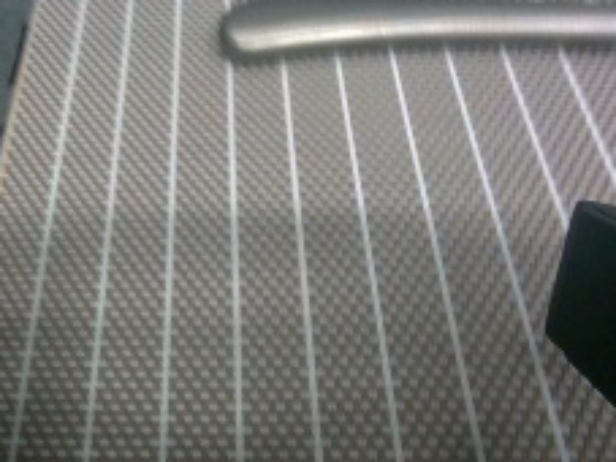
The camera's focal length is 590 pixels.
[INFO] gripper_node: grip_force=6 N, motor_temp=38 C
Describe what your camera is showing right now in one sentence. A close, slightly blurry view shows a smooth silver metal handle on a grey-brown woven surface with white stripes, with a dark gripper part at the right edge.
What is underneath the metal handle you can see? A woven surface with white stripes is under the metal handle.
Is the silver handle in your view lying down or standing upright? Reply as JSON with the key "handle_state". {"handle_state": "lying down"}
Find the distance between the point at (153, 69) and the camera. 13.5 centimeters
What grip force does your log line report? 6 N
